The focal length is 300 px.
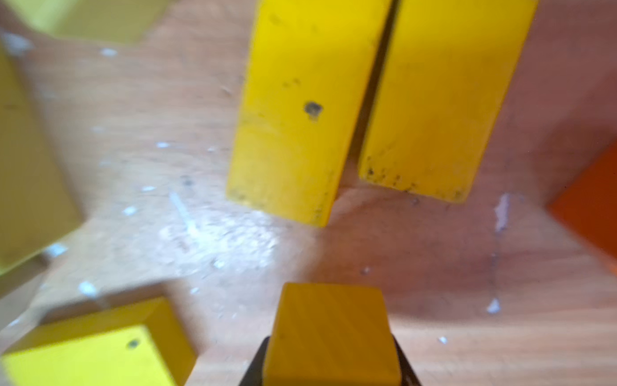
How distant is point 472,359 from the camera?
112mm

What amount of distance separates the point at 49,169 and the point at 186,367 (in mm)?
80

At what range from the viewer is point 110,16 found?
0.242 feet

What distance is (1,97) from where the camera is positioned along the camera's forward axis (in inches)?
3.62

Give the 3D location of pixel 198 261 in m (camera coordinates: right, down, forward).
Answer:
(-0.039, 0.023, 0.113)

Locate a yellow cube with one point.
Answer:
(328, 318)

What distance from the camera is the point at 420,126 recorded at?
75 mm

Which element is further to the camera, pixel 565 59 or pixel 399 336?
pixel 399 336

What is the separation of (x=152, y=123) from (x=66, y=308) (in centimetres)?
8.3

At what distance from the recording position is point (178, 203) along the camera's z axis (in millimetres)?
107

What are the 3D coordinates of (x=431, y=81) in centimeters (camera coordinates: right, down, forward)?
(3.1, -2.6, 7.1)

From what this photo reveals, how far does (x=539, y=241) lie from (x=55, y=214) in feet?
0.516

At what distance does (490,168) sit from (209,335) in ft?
0.386

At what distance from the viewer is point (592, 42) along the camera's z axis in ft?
0.246

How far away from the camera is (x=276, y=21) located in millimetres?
72

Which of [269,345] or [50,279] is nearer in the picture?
[269,345]

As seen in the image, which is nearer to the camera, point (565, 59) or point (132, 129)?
point (565, 59)

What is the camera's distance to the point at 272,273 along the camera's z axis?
0.363 feet
